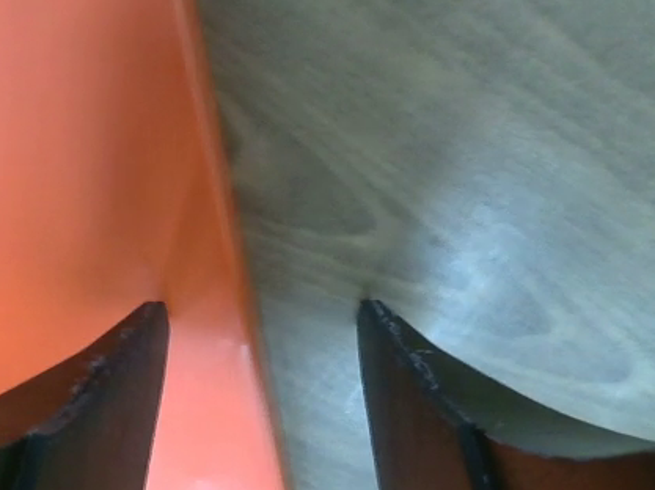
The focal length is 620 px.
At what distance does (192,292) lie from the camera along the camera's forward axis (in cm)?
14.9

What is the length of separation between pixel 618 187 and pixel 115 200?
116mm

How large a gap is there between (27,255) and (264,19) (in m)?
0.082

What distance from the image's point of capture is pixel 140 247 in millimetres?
145

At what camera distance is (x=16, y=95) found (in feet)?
0.435

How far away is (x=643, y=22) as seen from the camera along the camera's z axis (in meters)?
0.131

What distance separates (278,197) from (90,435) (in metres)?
0.074

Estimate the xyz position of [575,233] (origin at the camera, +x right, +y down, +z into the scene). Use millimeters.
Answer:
(57, -3, 147)

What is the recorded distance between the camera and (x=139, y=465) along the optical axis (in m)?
0.113

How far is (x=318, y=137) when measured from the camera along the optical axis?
0.452 feet

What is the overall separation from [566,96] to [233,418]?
11.3cm

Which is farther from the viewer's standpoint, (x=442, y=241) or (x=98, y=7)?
(x=442, y=241)

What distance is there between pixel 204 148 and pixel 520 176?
72 mm

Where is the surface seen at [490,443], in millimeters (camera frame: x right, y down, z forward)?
(17, 21, 67)

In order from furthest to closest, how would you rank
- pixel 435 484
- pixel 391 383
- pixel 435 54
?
pixel 435 54 → pixel 391 383 → pixel 435 484

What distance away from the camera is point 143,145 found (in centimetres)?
13.7

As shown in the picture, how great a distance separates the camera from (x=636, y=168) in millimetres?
142

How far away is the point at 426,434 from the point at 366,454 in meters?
0.087

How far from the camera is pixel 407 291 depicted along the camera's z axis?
152 mm

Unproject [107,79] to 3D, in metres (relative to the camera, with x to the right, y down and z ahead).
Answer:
(-0.049, -0.037, 0.132)

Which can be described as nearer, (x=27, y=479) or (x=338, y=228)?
(x=27, y=479)

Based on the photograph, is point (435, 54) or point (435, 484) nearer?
point (435, 484)

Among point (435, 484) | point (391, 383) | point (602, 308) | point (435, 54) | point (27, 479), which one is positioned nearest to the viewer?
point (27, 479)
